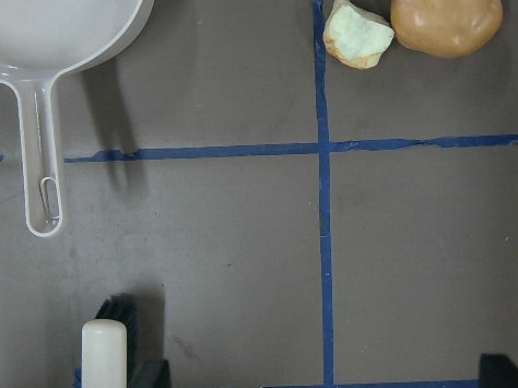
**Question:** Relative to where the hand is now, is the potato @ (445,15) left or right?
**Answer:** right

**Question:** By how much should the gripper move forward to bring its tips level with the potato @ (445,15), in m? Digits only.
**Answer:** 0.28

